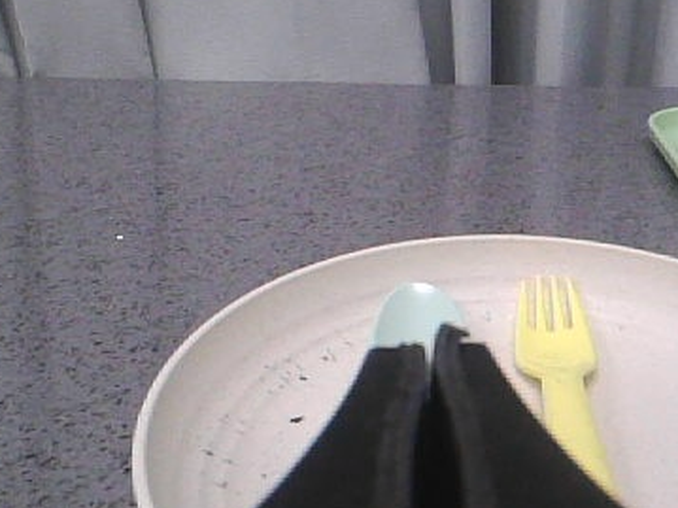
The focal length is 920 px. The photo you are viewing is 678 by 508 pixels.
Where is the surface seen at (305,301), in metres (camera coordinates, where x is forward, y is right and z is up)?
(0.307, -0.011, -0.015)

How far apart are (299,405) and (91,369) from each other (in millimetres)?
75

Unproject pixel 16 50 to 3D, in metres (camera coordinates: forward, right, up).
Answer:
(0.680, -0.229, 0.146)

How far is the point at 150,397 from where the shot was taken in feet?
0.81

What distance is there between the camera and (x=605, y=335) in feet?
1.01

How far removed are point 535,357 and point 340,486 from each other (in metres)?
0.22

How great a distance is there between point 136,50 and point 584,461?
1.666 ft

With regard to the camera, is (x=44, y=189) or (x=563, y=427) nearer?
(x=563, y=427)

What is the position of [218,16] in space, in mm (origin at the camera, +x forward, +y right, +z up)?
(645, -84, 165)

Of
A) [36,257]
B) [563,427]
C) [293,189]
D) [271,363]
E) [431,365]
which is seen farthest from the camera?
[293,189]

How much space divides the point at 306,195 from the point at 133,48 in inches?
10.59

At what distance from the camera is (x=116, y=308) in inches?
13.85

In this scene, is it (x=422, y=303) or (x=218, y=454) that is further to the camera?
(x=422, y=303)

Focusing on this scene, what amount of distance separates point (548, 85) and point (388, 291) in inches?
14.50

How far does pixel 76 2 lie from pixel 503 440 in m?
0.62

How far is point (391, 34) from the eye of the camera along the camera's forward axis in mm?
638

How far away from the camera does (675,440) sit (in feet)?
0.86

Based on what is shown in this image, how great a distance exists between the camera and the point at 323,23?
639mm

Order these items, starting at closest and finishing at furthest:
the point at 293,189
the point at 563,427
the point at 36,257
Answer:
the point at 563,427
the point at 36,257
the point at 293,189

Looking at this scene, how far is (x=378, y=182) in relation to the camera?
1.533 ft

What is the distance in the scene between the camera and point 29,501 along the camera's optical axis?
25.6 cm

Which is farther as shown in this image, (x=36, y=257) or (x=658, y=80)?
(x=658, y=80)

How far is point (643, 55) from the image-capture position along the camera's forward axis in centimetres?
64.8
